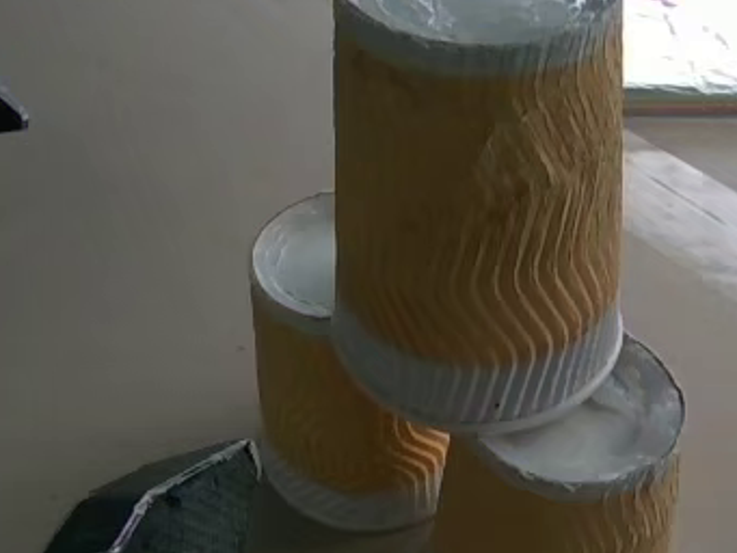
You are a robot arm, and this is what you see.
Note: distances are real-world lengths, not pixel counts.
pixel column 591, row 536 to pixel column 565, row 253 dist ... 70 millimeters.
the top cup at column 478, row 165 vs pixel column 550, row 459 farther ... Pixel column 550, row 459.
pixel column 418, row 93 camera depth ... 158 millimeters.
